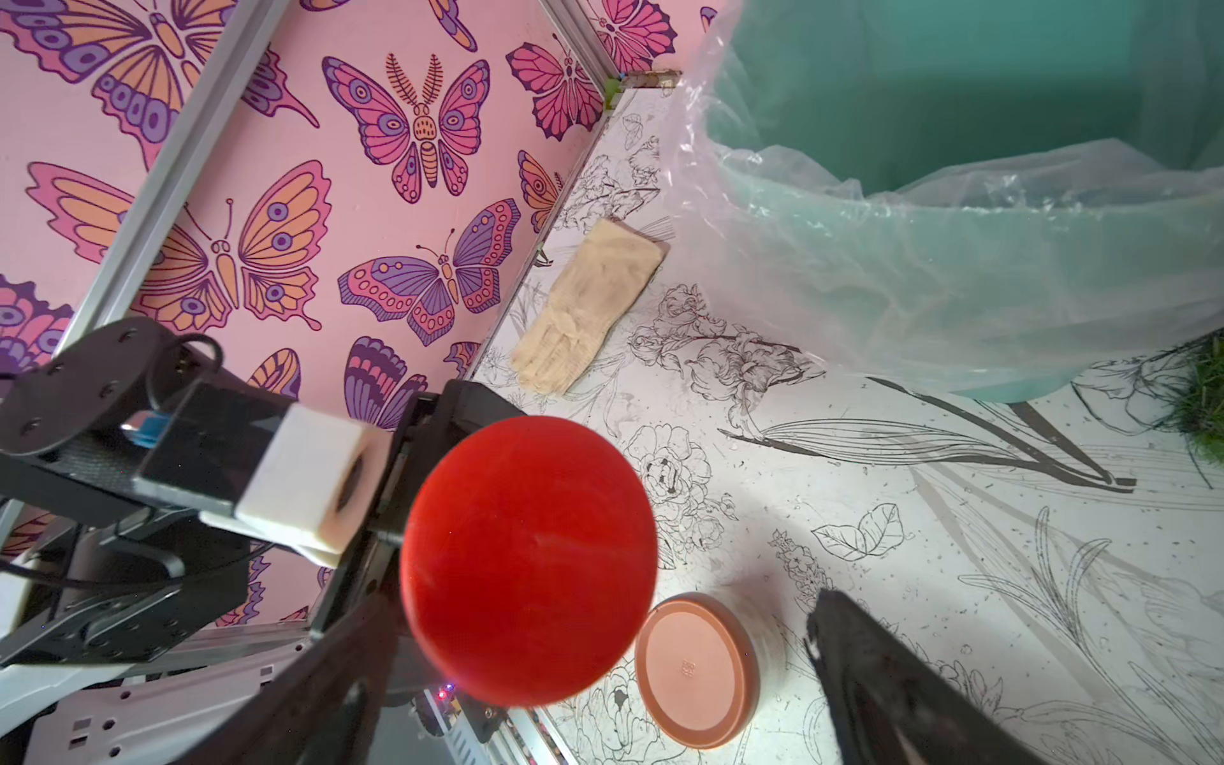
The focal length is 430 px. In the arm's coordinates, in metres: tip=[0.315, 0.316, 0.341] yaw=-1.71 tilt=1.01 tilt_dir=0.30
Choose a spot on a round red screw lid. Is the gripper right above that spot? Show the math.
Round red screw lid: pixel (531, 563)
Where the gripper would land: (621, 618)
Error right in the image ≈ -0.015 m
Error up in the image ≈ 0.010 m
Image right, in the arm's axes = (cos(yaw), sin(yaw)) = (cos(-1.71), sin(-1.71)) = (-0.139, -0.990)
Image up, in the arm's axes = (-sin(yaw), cos(yaw)) = (0.990, -0.139)
Move = error right × image right + error up × image up = -0.015 × (-0.139, -0.990) + 0.010 × (0.990, -0.139) = (0.012, 0.013) m
New position = tip + move = (0.315, 0.316) + (0.012, 0.013) = (0.327, 0.329) m
Length of the move = √(0.012² + 0.013²) = 0.018 m
Lined up (within 0.02 m)? 0.018 < 0.02, so yes
